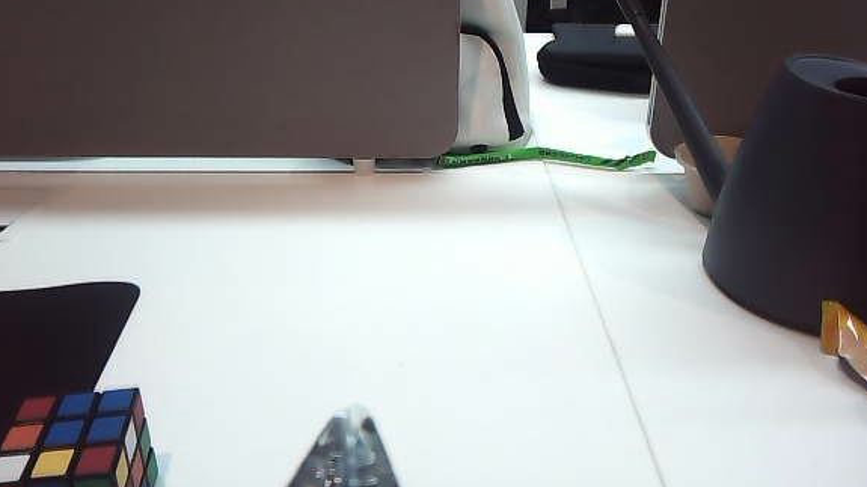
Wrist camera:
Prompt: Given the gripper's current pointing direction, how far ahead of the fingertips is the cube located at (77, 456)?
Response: Around 129 millimetres to go.

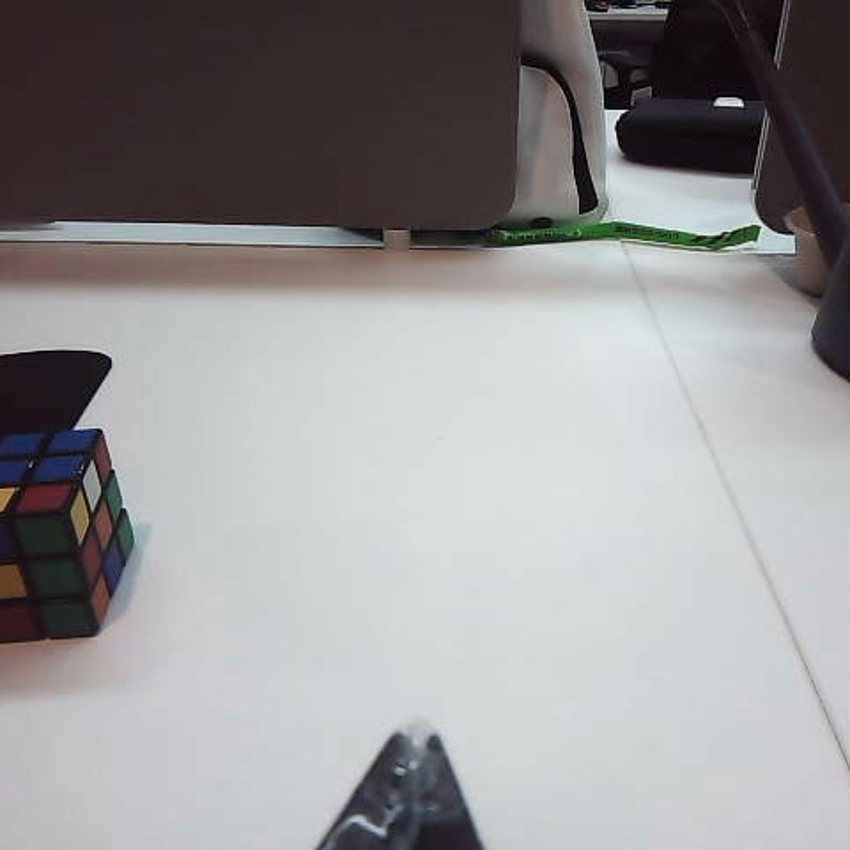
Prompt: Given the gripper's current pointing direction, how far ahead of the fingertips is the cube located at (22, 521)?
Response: Around 153 millimetres to go.

